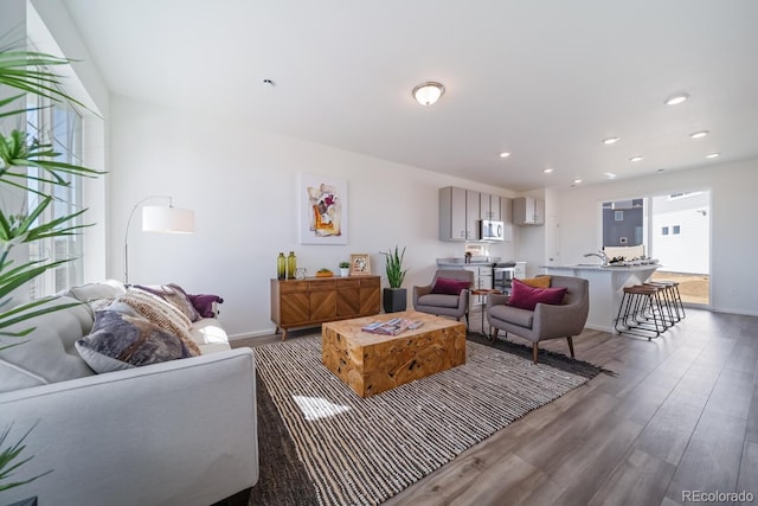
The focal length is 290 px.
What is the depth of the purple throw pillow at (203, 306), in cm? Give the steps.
Edges: (187, 299), (223, 299)
Real size: about 34.6 cm
Size in the image = 223 - 187 = 36 px
Distance = focal length * real size / size in the image = 290 * 34.6 / 36 = 278.7 cm
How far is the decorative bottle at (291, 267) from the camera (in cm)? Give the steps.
Edges: (291, 250), (292, 279)
Real size: about 36.4 cm
Size in the image = sqrt((292 - 291)^2 + (279 - 250)^2) = 29 px
Distance = focal length * real size / size in the image = 290 * 36.4 / 29 = 364.0 cm
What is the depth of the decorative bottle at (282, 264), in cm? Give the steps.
Edges: (281, 252), (281, 280)
Real size: about 35.3 cm
Size in the image = 280 - 252 = 28 px
Distance = focal length * real size / size in the image = 290 * 35.3 / 28 = 365.6 cm
